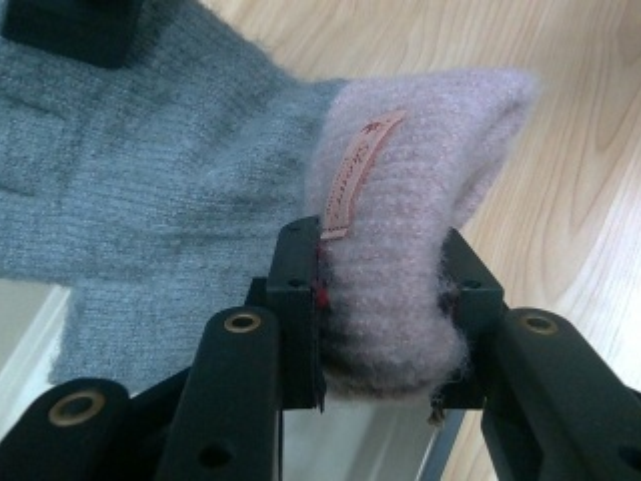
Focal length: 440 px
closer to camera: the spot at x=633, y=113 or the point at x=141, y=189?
the point at x=141, y=189

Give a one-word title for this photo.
Gripping

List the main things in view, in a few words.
black gripper, knitted item, fabric label, wood-grain surface

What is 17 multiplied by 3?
It is 51

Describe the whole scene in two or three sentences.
A black gripper is holding the pink end of a soft, ribbed knitted item, and the rest of the knit is blue-grey. A small label with writing on it is attached to the pink part. Underneath are a light wood-grain surface and some pale, smooth surfaces.

